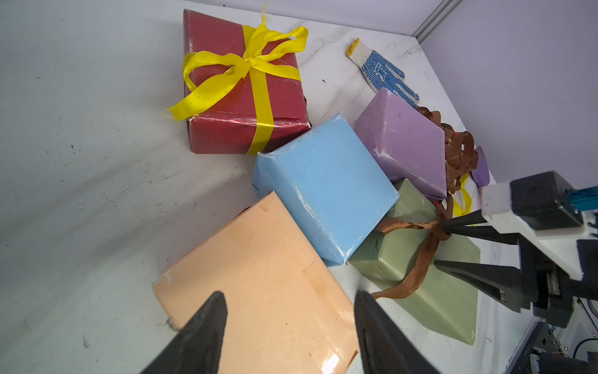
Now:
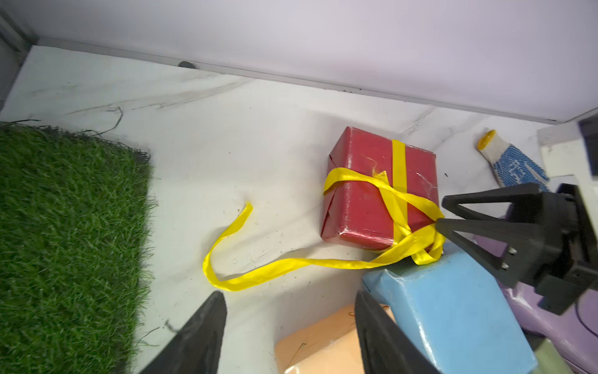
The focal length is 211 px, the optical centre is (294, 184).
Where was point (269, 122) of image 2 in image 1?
[99, 38]
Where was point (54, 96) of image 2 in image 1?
out of view
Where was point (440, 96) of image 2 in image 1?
[308, 11]
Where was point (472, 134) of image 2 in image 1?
[342, 44]
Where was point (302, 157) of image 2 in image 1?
[158, 76]
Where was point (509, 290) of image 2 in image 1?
[375, 149]
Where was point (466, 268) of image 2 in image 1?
[337, 138]
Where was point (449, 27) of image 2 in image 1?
out of view
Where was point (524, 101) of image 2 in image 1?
[378, 13]
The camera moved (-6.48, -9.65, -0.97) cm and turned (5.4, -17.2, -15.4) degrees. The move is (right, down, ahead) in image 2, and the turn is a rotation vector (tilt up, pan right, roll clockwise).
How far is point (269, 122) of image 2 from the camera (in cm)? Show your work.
Match in image 1: (99, 38)
Lens distortion: small, but non-square pixels can throw off triangulation
Estimated depth ≈ 34.2 cm
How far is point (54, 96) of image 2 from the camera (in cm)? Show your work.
Match in image 1: out of view, so can't triangulate
Estimated depth ≈ 28.2 cm
